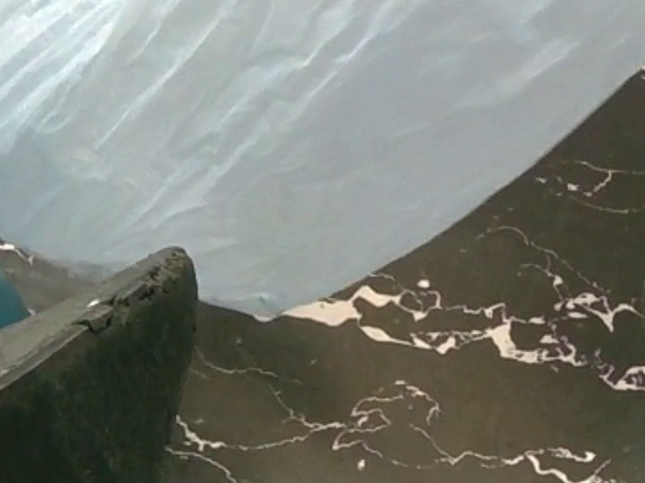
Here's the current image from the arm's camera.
From where this photo was taken, how far away is the surface at x=606, y=176?
A) 17 in
B) 12 in
B
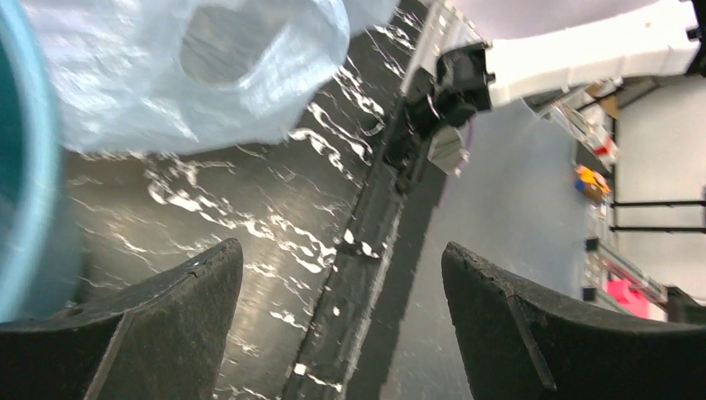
From where this photo was taken, how far away is the surface at x=648, y=217?
A) 84 in
B) 17 in
C) 38 in
A
